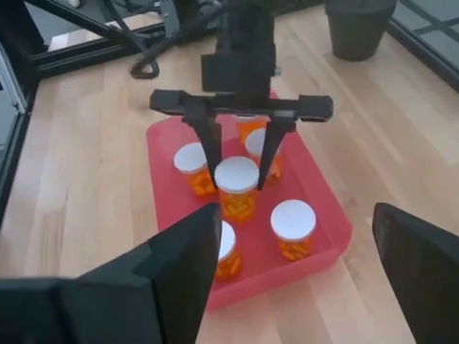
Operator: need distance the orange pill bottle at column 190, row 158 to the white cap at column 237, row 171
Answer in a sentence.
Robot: The 3D distance between the orange pill bottle at column 190, row 158 and the white cap at column 237, row 171 comes to 91 millimetres.
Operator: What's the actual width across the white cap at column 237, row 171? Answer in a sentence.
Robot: To grasp the white cap at column 237, row 171, the gripper must open about 44 millimetres.
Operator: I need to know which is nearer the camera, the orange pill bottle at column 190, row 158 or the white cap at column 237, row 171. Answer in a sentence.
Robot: Of the white cap at column 237, row 171 and the orange pill bottle at column 190, row 158, the one nearer the lens is the white cap.
